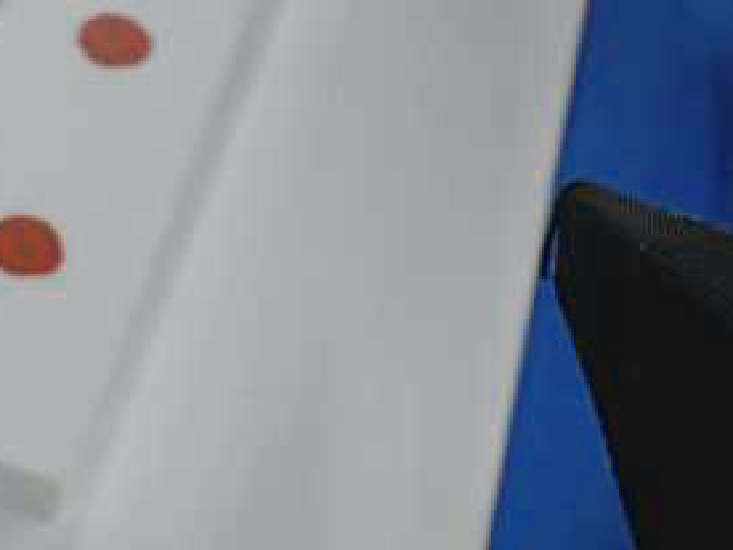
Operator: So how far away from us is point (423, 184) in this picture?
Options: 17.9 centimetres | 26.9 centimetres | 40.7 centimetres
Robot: 40.7 centimetres
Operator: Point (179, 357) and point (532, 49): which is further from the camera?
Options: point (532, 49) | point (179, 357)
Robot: point (532, 49)
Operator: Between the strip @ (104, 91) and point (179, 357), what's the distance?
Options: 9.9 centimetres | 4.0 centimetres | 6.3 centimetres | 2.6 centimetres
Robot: 6.3 centimetres
